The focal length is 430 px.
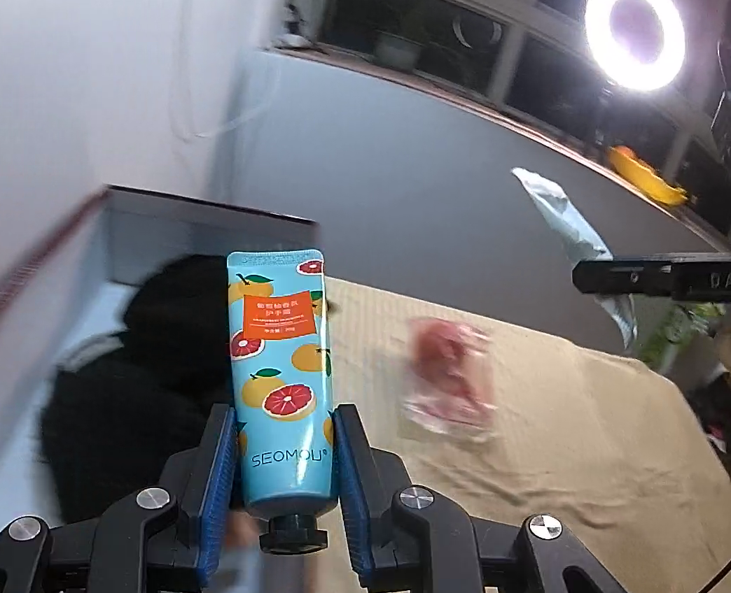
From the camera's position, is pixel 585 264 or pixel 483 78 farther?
pixel 483 78

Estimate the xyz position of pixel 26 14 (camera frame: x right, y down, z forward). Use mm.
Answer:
(-172, -159, 140)

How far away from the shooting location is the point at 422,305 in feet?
1.593

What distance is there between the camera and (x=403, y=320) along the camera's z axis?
0.448 metres

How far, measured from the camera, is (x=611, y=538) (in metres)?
0.288

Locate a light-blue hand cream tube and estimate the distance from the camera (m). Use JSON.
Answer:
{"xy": [283, 373], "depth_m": 0.116}

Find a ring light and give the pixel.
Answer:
[636, 31]

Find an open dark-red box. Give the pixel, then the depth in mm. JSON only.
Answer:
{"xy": [12, 289], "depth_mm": 185}

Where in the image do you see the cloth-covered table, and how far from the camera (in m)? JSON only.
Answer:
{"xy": [573, 456], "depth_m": 0.358}

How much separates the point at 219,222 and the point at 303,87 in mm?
447

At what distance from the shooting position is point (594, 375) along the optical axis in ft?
1.603

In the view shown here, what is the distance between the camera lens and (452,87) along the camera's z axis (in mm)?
1246

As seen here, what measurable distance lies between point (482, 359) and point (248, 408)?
362 mm

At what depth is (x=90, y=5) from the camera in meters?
0.196

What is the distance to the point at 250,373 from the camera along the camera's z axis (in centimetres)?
11.5

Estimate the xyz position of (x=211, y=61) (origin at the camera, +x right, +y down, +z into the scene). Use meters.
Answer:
(-0.191, -0.316, 0.483)

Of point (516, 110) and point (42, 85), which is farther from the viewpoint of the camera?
point (516, 110)

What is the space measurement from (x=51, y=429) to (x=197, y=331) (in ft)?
0.337

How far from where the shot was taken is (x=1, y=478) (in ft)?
0.557

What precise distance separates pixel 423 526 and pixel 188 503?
0.045 metres

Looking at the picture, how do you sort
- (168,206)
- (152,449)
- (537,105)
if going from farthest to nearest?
(537,105) > (168,206) > (152,449)
